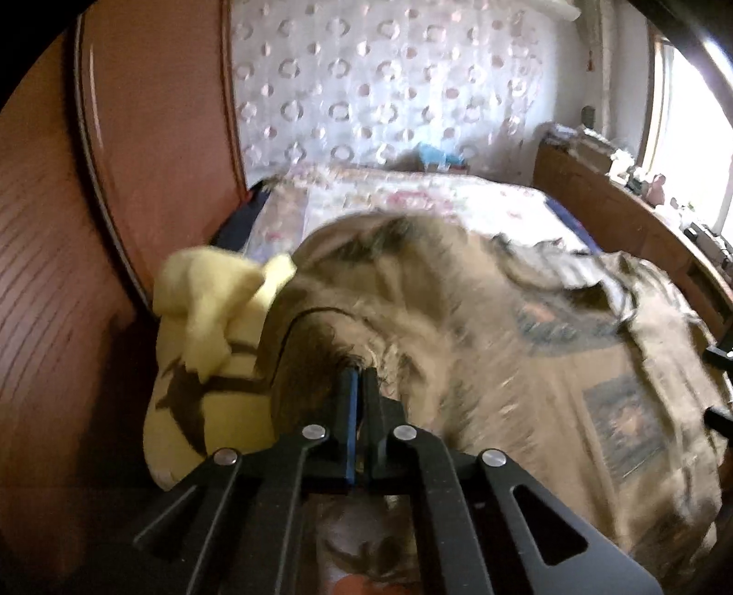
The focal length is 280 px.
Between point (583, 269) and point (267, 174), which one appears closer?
point (583, 269)

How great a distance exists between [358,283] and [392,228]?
0.070 m

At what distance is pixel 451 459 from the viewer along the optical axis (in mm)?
64

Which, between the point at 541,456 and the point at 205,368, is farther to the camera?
the point at 205,368

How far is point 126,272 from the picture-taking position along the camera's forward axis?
16.44 inches

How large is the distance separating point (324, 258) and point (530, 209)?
4.021 ft

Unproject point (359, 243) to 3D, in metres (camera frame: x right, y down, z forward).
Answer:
(-0.006, -0.049, 0.258)

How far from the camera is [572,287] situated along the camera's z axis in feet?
0.887

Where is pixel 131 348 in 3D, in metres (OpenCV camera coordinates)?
(-0.471, 0.097, 0.427)

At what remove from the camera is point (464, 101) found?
1581 mm

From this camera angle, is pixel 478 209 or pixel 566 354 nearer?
pixel 566 354

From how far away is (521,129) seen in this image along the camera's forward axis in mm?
1680

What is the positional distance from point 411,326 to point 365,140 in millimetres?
1919

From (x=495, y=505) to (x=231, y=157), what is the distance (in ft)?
3.762

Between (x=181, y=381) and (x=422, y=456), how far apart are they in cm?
27.7

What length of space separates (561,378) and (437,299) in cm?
12.2

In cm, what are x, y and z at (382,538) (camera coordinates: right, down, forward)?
(0.9, 12.6, 11.1)

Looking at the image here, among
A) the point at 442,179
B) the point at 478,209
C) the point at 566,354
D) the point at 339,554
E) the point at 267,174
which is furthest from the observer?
the point at 267,174

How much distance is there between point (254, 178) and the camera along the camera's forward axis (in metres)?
1.843

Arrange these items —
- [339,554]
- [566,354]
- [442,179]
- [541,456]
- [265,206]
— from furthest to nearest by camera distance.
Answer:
[442,179]
[265,206]
[566,354]
[541,456]
[339,554]

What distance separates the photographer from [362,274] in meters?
0.228

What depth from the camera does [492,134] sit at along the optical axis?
1.728 metres

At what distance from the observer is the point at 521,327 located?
0.213 metres
